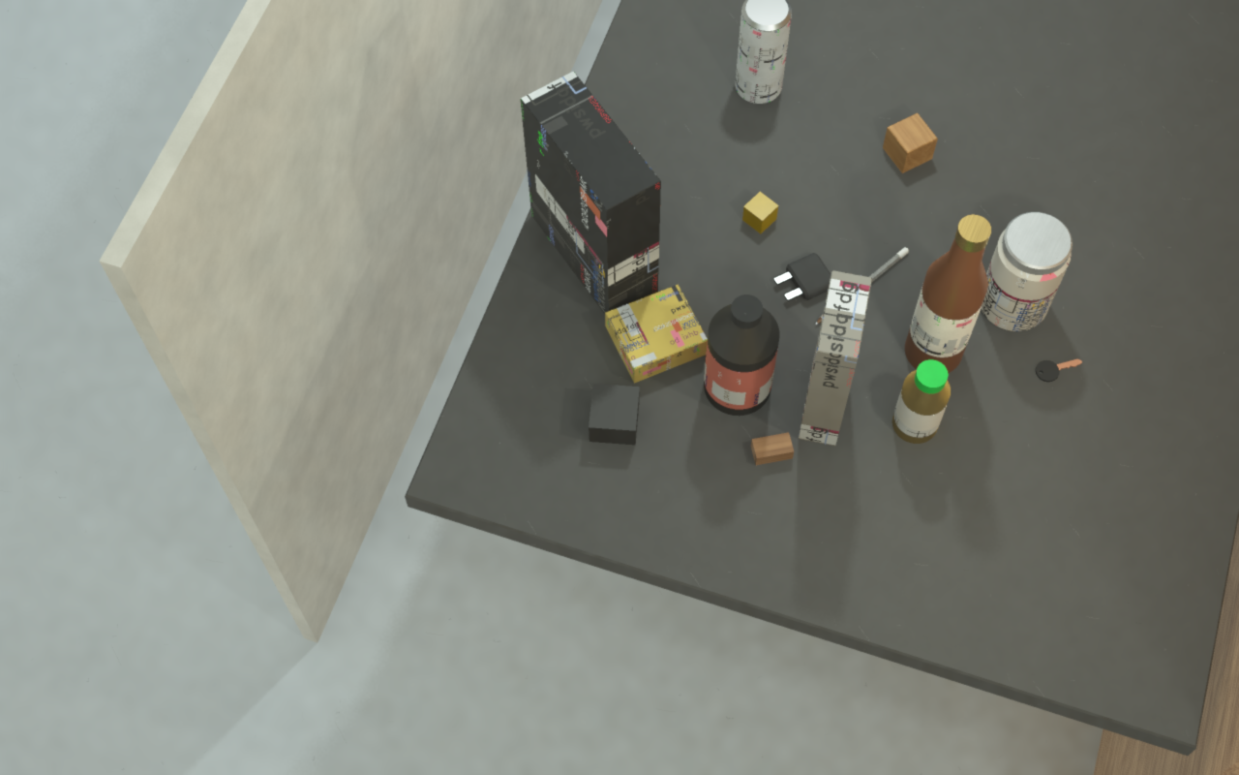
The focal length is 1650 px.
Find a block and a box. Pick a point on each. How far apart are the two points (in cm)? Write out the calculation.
Block: pixel (614, 414), depth ~ 163.9 cm
Box: pixel (656, 333), depth ~ 168.3 cm
Difference across the image ~ 9.2 cm
Depth difference = 168.3 - 163.9 = 4.4 cm
Total distance = sqrt(difference across the image**2 + depth difference**2) = sqrt(9.2**2 + 4.4**2) = 10.2 cm
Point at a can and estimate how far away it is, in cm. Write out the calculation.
Position in the image: (762, 49)
Edge pixels: (739, 49), (786, 53)
Span in pixels = sqrt((786 - 739)**2 + (53 - 49)**2) = 47 px
Actual span ~ 5.1 cm
Depth = focal length * actual span / span in pixels = 1650 * 5.1 / 47 = 179.0 cm
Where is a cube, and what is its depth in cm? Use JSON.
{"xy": [760, 212], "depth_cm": 175.5}
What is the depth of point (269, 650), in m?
2.210
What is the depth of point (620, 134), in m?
1.582
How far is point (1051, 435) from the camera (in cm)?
166.2
